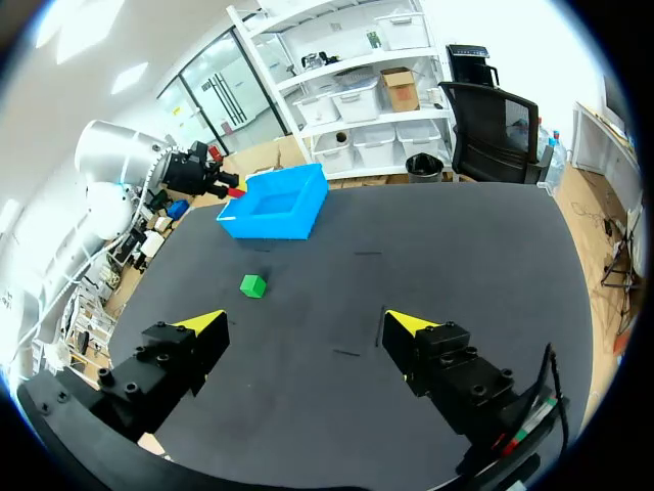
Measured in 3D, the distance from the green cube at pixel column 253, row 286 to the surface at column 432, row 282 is 0.28 m.
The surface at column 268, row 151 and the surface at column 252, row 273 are 2.98 m apart.
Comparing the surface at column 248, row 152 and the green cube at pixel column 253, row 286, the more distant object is the surface at column 248, row 152.
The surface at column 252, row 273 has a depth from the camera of 0.41 m.
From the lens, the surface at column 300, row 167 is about 0.48 m away.
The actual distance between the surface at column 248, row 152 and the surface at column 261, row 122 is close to 0.63 m.
